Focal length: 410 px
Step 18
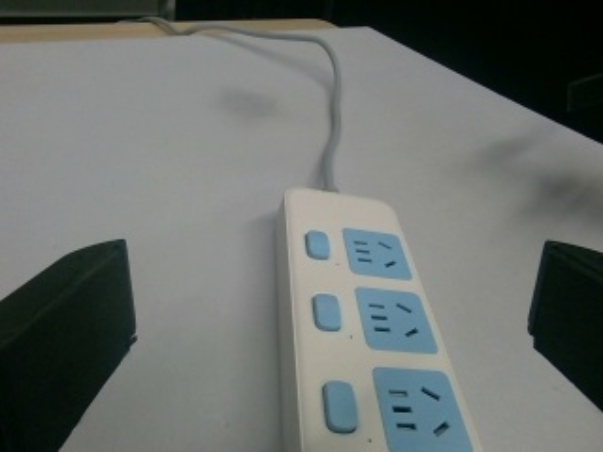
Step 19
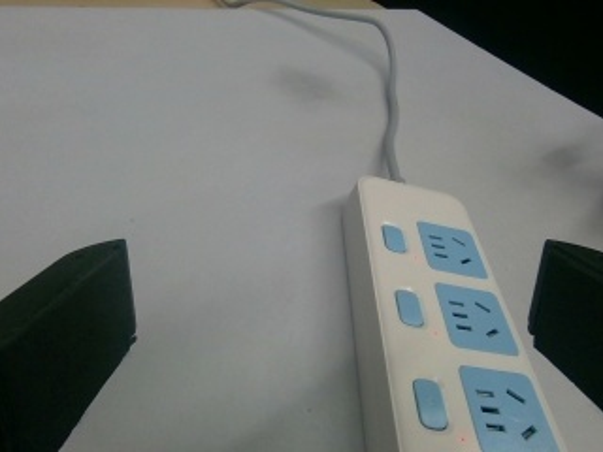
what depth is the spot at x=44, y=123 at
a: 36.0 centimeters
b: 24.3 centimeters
b
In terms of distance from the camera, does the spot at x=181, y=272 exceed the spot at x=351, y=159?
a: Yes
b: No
b
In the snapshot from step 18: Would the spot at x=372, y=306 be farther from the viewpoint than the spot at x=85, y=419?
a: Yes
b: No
a
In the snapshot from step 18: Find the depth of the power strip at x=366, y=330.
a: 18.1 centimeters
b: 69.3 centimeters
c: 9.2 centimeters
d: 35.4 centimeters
a
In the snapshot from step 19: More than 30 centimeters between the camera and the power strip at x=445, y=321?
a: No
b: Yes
a
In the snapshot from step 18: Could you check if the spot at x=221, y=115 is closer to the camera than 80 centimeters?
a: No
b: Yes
b
